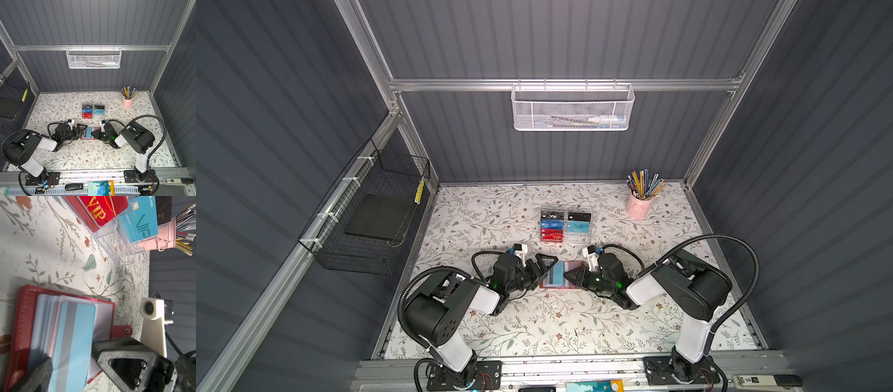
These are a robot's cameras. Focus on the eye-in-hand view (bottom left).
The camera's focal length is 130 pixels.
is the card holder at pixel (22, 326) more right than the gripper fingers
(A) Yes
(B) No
B
